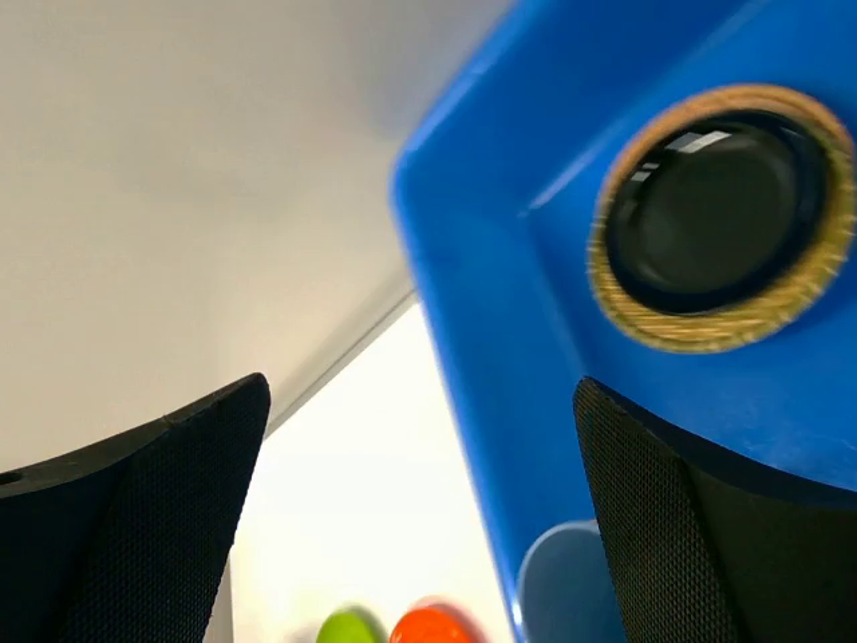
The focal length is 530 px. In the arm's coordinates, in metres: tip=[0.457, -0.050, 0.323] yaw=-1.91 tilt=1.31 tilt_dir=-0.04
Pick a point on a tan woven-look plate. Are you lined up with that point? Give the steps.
Tan woven-look plate: at (717, 328)
Spot straight below the gripper: (778, 441)
Error right in the image ≈ -0.011 m
Error up in the image ≈ 0.070 m
Image right, in the arm's axes = (cos(yaw), sin(yaw)) = (cos(-1.91), sin(-1.91)) = (-0.333, -0.943)
Image up, in the arm's axes = (-sin(yaw), cos(yaw)) = (0.943, -0.333)
Move = error right * image right + error up * image up = -0.011 * (-0.333, -0.943) + 0.070 * (0.943, -0.333) = (0.070, -0.013) m
New position = tip + move = (0.457, -0.050) + (0.070, -0.013) = (0.527, -0.063) m
Distance to move = sqrt(0.070^2 + (-0.013)^2) = 0.071 m
Lined up (within 0.02 m)? 0.071 >= 0.02, so no
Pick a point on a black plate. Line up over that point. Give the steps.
Black plate: at (717, 201)
Spot straight below the gripper: (778, 441)
Error right in the image ≈ 0.001 m
Error up in the image ≈ 0.158 m
Image right, in the arm's axes = (cos(yaw), sin(yaw)) = (cos(-1.91), sin(-1.91)) = (-0.333, -0.943)
Image up, in the arm's axes = (-sin(yaw), cos(yaw)) = (0.943, -0.333)
Move = error right * image right + error up * image up = 0.001 * (-0.333, -0.943) + 0.158 * (0.943, -0.333) = (0.149, -0.054) m
New position = tip + move = (0.457, -0.050) + (0.149, -0.054) = (0.606, -0.104) m
Distance to move = sqrt(0.149^2 + (-0.054)^2) = 0.158 m
Lined up before the move (within 0.02 m)? 0.158 >= 0.02, so no
